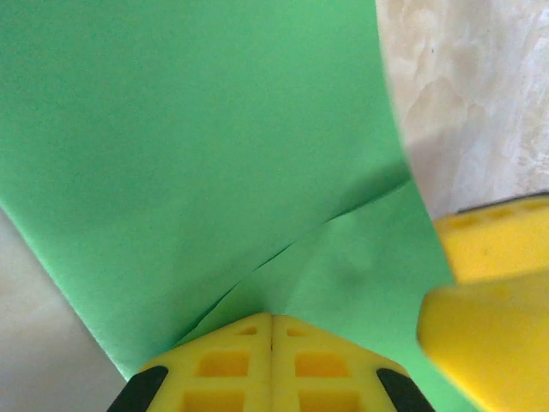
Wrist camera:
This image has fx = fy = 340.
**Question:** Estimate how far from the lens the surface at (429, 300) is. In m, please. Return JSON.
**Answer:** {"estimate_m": 0.075}

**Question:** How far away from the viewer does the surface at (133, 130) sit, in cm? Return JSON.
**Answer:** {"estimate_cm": 6.0}

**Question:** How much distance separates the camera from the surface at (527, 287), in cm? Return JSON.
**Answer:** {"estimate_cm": 6.7}

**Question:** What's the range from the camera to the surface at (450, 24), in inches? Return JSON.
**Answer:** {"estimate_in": 4.6}

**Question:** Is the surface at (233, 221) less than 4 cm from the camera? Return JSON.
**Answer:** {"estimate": false}

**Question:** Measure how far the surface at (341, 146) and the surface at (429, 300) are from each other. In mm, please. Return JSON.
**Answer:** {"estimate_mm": 46}

